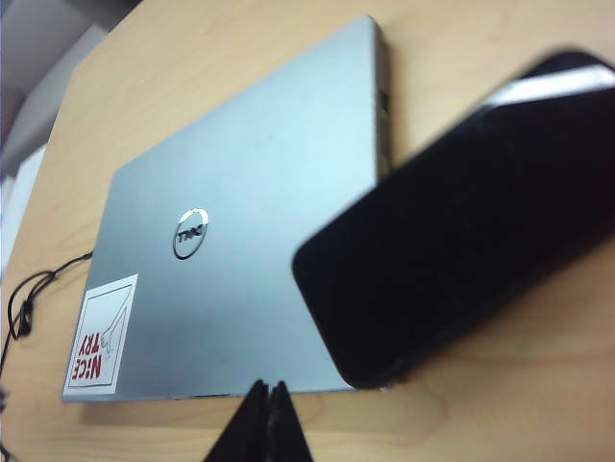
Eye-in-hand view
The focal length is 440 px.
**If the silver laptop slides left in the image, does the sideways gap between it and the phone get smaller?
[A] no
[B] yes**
A

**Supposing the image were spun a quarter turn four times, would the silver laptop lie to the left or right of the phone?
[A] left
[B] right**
A

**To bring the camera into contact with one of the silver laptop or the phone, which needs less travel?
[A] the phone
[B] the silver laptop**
A

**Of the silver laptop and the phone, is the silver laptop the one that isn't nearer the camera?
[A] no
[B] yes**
B

